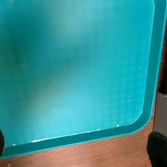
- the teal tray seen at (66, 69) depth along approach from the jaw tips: 7 inches.
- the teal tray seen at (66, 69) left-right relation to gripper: Left.
